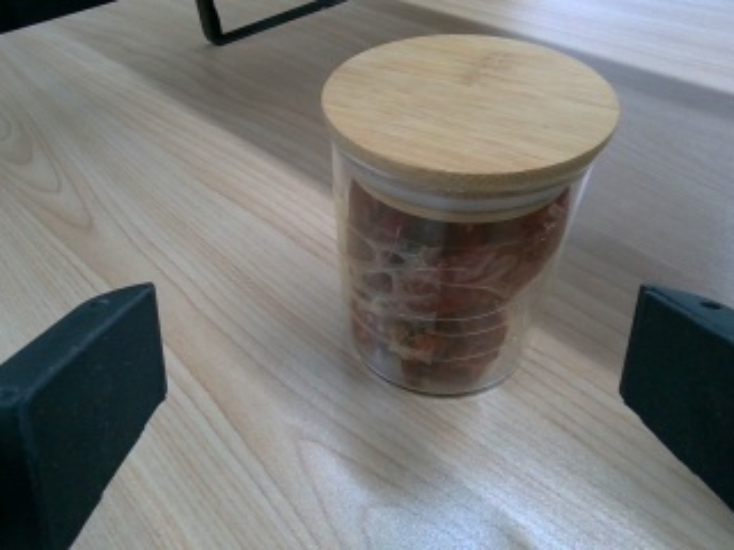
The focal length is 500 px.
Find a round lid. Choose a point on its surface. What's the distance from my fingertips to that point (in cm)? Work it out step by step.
Where the fingertips would meet: pixel (387, 304), depth ≈ 11.2 cm
Round lid: pixel (475, 115), depth ≈ 10.2 cm
Ahead = object depth - fingertip depth = 10.2 - 11.2 = -1.0 cm
Right of the fingertips ≈ 1.7 cm
Down from the fingertips ≈ -3.9 cm
Distance = sqrt(ahead^2 + right^2 + down^2) = sqrt((-1.0)^2 + 1.7^2 + (-3.9)^2) = 4.4 cm
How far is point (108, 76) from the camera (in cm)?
32.4
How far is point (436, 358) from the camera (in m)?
0.133
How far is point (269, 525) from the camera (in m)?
0.124
